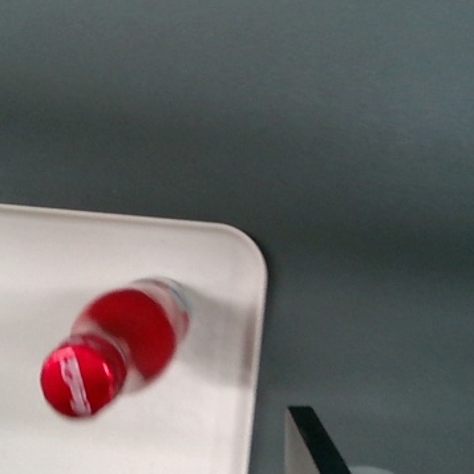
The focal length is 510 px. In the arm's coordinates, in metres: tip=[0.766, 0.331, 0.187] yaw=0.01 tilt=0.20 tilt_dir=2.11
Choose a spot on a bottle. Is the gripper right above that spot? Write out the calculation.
Bottle: pixel (126, 333)
Going straight down, the gripper lands at: (160, 362)
Offset right in the image ≈ -0.013 m
Offset up in the image ≈ 0.016 m
Image right, in the arm's axes = (cos(yaw), sin(yaw)) = (cos(0.01), sin(0.01)) = (1.000, 0.010)
Image up, in the arm's axes = (-sin(yaw), cos(yaw)) = (-0.010, 1.000)
Move = offset right × image right + offset up × image up = -0.013 × (1.000, 0.010) + 0.016 × (-0.010, 1.000) = (-0.013, 0.016) m
New position = tip + move = (0.766, 0.331) + (-0.013, 0.016) = (0.753, 0.347) m
Distance to move = √((-0.013)² + 0.016²) = 0.021 m
Lined up (within 0.02 m)? 0.021 ≥ 0.02, so no
